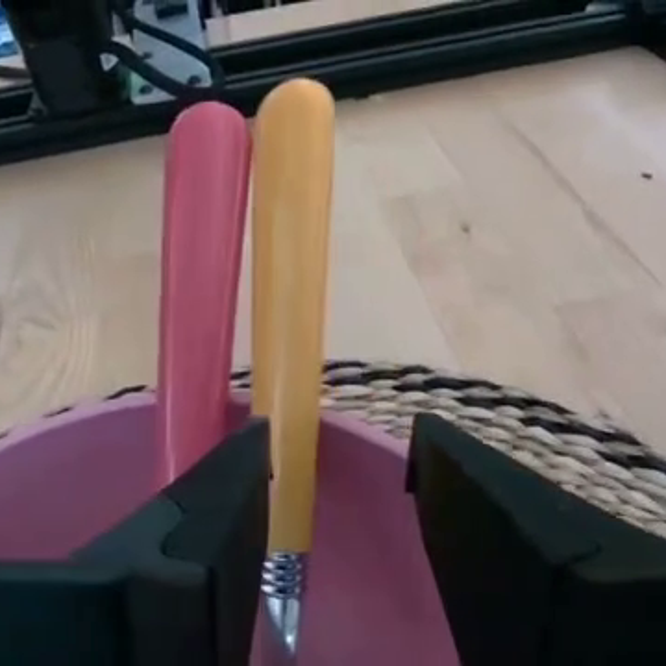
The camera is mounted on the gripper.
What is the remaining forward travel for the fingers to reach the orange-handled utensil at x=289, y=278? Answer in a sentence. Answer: I'd say 0.9 inches.
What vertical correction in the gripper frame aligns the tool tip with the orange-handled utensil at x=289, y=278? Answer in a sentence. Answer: It's 0.9 inches up.
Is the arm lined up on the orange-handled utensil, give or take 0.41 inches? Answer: Nope
